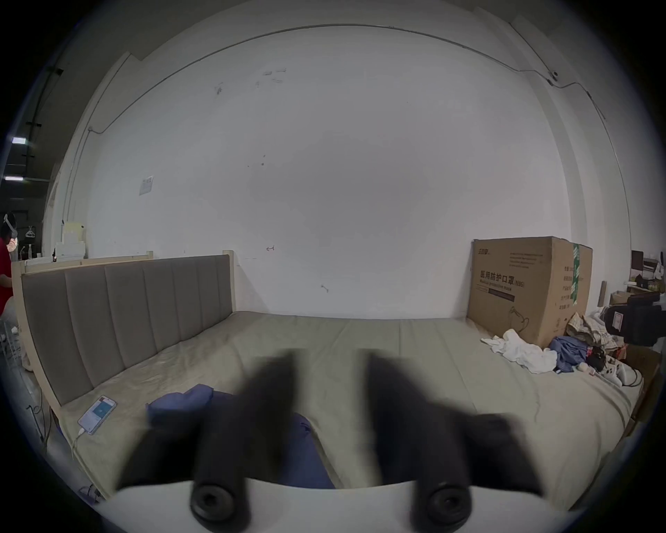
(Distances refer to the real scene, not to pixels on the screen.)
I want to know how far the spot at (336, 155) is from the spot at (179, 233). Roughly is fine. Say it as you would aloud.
One thousand two hundred sixty millimetres.
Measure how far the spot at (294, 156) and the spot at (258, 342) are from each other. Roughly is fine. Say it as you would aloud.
One thousand sixty-two millimetres.
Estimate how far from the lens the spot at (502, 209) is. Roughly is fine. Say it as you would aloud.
Nine hundred ninety-four millimetres.
